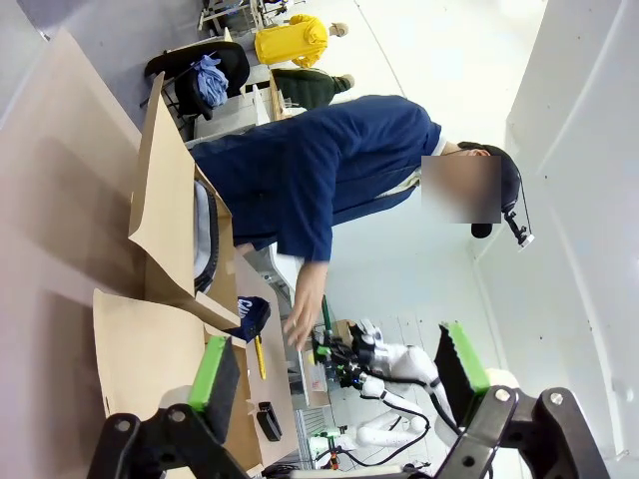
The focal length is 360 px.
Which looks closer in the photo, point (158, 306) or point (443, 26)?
point (158, 306)

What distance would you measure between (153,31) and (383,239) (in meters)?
3.09

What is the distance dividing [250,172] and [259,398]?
0.57 m

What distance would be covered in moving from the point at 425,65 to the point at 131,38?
2589 mm

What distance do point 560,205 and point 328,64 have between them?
249.6 cm

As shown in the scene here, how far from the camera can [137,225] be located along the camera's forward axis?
29.5 cm

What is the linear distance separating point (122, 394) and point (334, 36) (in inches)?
138.69

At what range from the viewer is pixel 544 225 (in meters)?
2.76

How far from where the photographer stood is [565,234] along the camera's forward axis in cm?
246.5

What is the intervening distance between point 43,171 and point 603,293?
2.93 meters

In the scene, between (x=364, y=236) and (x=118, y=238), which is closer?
(x=118, y=238)

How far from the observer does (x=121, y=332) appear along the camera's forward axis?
1.043ft

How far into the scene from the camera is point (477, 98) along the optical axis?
322.2 cm

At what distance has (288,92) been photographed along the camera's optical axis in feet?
9.63

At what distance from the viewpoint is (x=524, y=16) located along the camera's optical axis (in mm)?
2521

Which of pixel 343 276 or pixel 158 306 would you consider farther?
pixel 343 276

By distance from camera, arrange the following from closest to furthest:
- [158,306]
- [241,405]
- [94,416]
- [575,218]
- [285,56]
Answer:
[94,416]
[158,306]
[241,405]
[575,218]
[285,56]

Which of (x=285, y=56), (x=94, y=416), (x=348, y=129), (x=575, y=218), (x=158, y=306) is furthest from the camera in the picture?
(x=285, y=56)

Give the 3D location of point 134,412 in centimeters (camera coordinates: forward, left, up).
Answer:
(29.1, 17.8, -16.2)

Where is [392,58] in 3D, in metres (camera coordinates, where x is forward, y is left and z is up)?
(3.098, -0.703, 1.780)

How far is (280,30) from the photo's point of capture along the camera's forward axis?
2.67m

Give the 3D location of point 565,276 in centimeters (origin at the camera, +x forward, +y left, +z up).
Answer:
(249.5, -202.8, -26.4)

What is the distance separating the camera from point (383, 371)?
1.13 metres
